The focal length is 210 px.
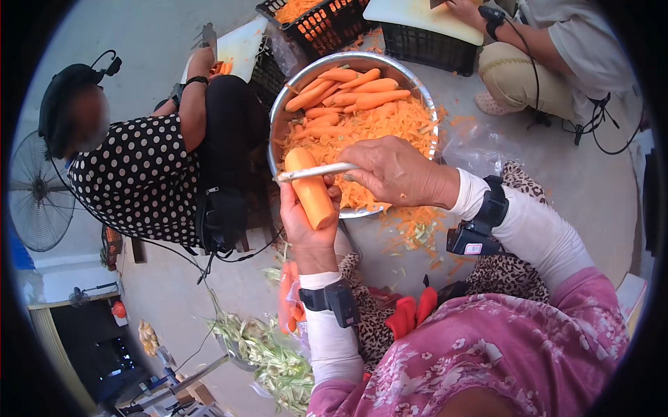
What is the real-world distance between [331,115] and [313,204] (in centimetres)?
54.8

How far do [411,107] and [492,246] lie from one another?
0.504 meters

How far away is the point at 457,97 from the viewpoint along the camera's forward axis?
2.068 ft

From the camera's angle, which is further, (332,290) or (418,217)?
(418,217)

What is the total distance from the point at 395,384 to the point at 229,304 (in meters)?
1.122

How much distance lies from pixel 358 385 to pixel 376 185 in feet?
0.930

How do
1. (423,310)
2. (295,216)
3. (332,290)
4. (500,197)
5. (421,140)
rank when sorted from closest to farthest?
(500,197) < (332,290) < (295,216) < (423,310) < (421,140)

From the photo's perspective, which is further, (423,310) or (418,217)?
(418,217)

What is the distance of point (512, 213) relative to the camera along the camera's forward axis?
18.0 cm

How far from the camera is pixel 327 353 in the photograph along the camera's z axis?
271 millimetres

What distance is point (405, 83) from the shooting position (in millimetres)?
591

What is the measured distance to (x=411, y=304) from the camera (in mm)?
449

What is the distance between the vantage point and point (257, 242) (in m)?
0.895

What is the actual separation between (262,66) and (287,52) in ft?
0.405

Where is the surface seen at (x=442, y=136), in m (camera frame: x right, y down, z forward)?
(0.363, -0.225, 0.635)

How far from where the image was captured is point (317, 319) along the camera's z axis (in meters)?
0.285

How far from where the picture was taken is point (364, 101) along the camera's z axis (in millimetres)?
630

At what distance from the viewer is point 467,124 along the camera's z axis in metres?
0.597

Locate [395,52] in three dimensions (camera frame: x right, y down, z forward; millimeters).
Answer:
(231, -579, 649)

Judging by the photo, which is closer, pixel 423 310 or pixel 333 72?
pixel 423 310

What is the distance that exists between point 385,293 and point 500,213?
0.600 meters

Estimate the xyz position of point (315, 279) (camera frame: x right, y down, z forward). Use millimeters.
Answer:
(-28, 109, 292)

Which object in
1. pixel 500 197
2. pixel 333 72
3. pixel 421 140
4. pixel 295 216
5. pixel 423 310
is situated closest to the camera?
pixel 500 197
